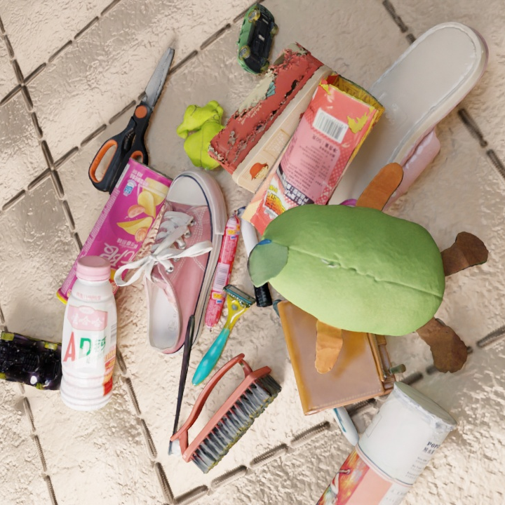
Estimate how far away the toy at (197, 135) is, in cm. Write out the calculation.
Edge pixels: (212, 100), (205, 169)
Actual size parallel to the image plane: about 9.2 cm
Apparent size = sqrt((212 - 205)^2 + (169 - 100)^2) = 69 px
Focal length: about 640 px
Distance from the camera = focal length * actual size / apparent size = 640 * 9.2 / 69 = 85.3 cm
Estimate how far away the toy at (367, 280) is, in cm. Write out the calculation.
Edge pixels: (247, 259), (487, 259)
Actual size parallel to the image plane: about 24.3 cm
Apparent size = 487 - 247 = 240 px
Distance from the camera = focal length * actual size / apparent size = 640 * 24.3 / 240 = 64.8 cm
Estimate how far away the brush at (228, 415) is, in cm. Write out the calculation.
Edge pixels: (265, 366), (184, 461)
Actual size parallel to the image plane: about 14.5 cm
Apparent size = sqrt((265 - 184)^2 + (461 - 366)^2) = 125 px
Distance from the camera = focal length * actual size / apparent size = 640 * 14.5 / 125 = 74.2 cm
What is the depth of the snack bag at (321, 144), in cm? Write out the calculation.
Edge pixels: (351, 81), (260, 234)
Actual size parallel to the image plane: about 19.5 cm
Apparent size = sqrt((351 - 260)^2 + (234 - 81)^2) = 178 px
Distance from the camera = focal length * actual size / apparent size = 640 * 19.5 / 178 = 70.1 cm
